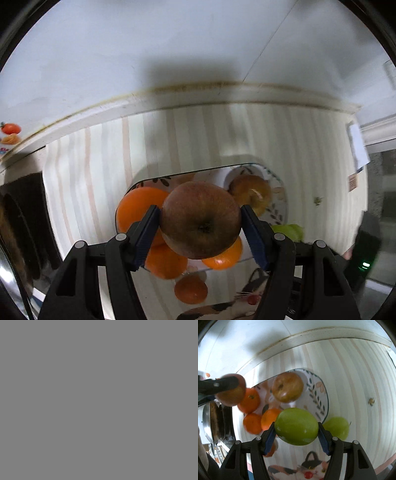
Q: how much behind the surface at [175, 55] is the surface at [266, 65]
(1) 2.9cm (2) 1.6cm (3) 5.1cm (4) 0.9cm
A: 1
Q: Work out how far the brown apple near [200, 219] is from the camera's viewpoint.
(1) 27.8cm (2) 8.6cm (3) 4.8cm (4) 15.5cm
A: 2
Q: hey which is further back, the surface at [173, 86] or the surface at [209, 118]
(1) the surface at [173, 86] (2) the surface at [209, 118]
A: 2
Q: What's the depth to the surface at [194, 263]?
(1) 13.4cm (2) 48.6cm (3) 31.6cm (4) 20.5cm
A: 4
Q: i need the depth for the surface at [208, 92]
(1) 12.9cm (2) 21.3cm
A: 2
